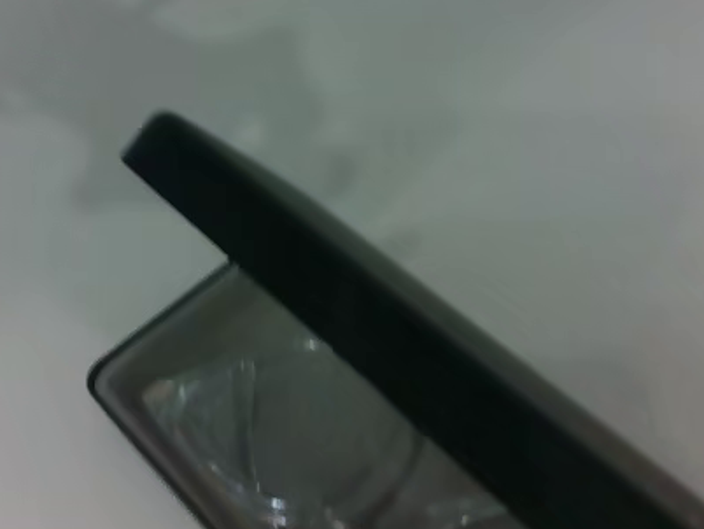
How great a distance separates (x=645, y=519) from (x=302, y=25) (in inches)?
9.56

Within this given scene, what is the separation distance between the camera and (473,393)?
0.176m

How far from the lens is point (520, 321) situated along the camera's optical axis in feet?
0.910

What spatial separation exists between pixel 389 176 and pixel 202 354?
7.8cm

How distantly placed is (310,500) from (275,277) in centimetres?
7.3

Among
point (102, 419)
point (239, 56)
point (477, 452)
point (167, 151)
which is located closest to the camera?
point (477, 452)

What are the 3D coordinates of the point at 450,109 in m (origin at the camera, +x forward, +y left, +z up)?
(0.326, -0.030, 0.048)

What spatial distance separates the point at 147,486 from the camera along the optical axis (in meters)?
0.267

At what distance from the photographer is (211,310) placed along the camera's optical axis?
0.292 metres

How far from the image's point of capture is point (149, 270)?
1.011 feet

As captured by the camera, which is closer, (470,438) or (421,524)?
(470,438)

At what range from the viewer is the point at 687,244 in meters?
0.284

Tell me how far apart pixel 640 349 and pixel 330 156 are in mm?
110

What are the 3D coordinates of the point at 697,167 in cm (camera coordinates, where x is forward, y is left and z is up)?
(29.8, -9.6, 2.7)

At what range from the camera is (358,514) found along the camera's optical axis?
0.827 feet

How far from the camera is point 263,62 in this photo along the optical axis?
1.161 ft

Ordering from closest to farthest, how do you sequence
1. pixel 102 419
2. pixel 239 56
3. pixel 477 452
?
pixel 477 452, pixel 102 419, pixel 239 56

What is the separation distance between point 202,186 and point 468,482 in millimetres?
95

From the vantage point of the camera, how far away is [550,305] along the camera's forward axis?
0.279 m

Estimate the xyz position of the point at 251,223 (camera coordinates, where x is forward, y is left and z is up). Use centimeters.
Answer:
(21.4, 2.0, 0.8)

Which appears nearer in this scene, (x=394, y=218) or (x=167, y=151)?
(x=167, y=151)

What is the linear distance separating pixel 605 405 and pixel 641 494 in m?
0.102
